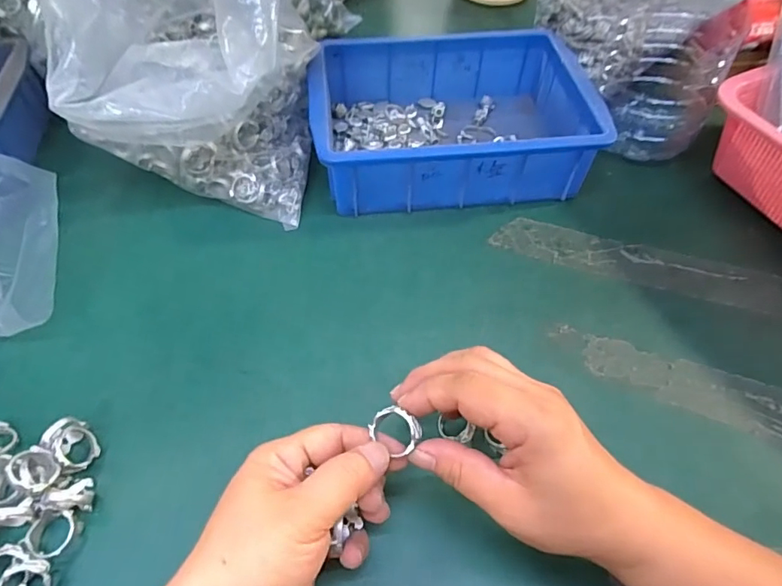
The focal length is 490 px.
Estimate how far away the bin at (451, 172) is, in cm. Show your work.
Opposite edges: (310, 129), (607, 108)
Actual size ~ 27.9 cm
Size in pixels = sqrt((607 - 310)**2 + (129 - 108)**2) = 298 px
Depth = focal length * actual size / size in pixels = 490 * 27.9 / 298 = 45.9 cm
